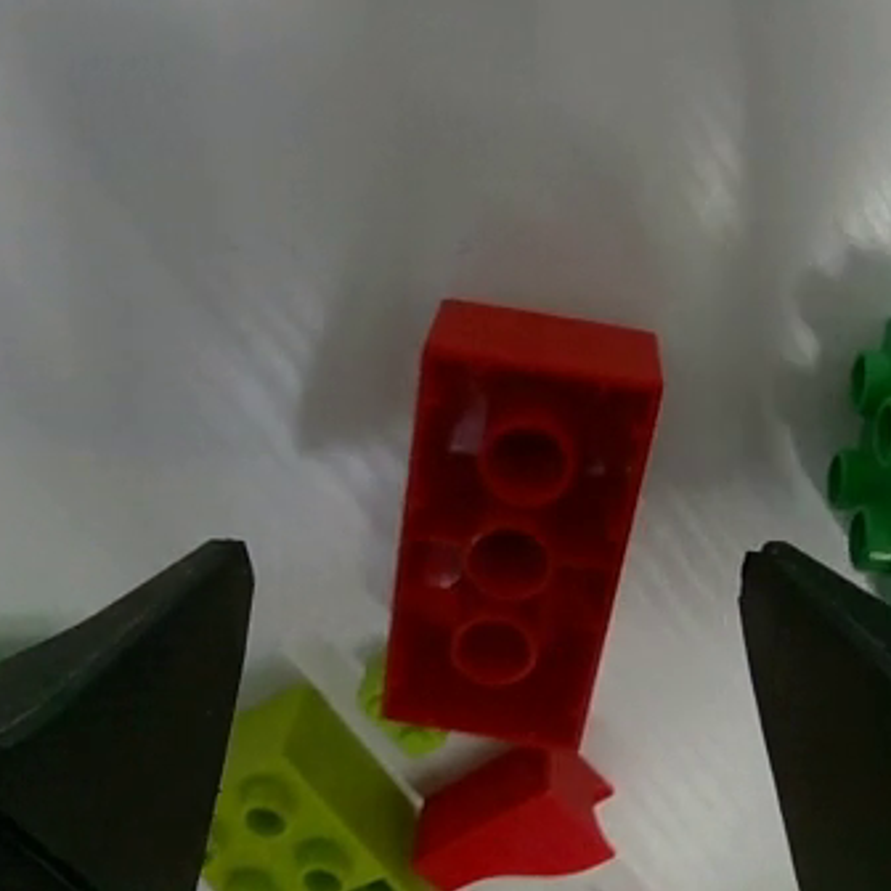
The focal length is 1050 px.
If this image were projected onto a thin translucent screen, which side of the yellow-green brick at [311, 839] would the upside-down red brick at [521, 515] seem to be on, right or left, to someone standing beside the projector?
Right
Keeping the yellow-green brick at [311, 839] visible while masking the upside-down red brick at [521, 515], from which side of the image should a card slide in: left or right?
Right
